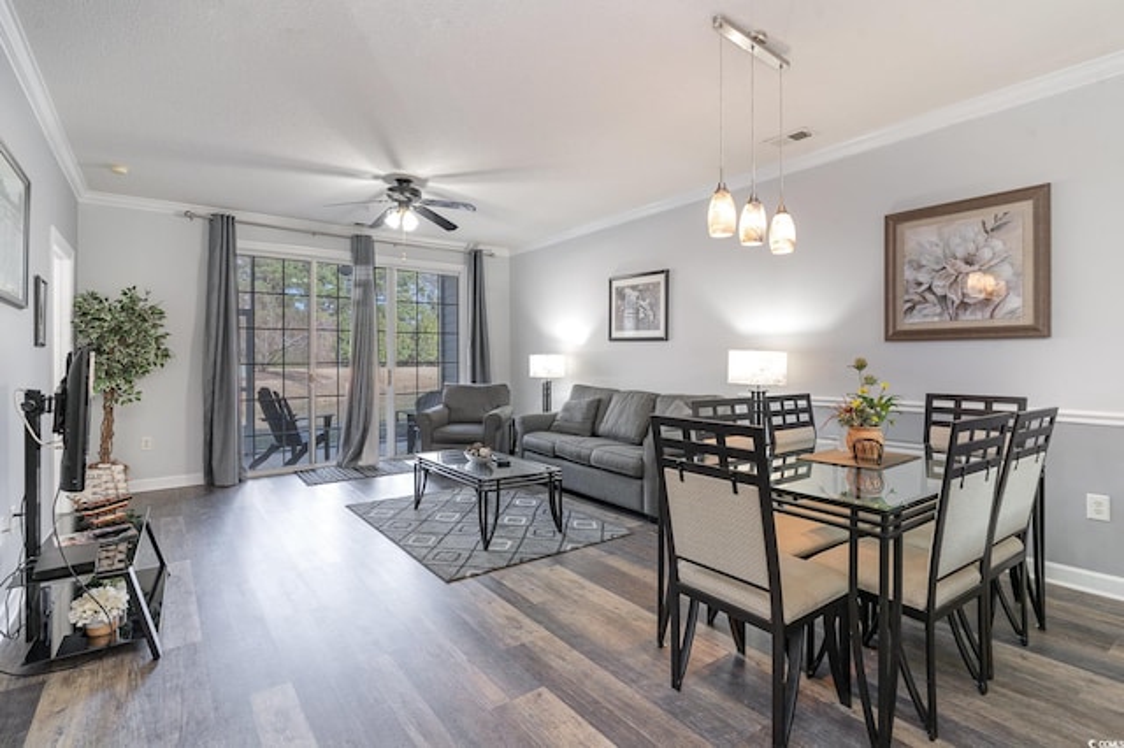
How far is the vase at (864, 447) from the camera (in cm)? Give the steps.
Endpoints: (845, 443), (884, 443)
Actual span: about 17.5 cm
Apparent span = 884 - 845 = 39 px
Focal length: about 560 px
Distance = focal length * actual span / apparent span = 560 * 17.5 / 39 = 251.3 cm
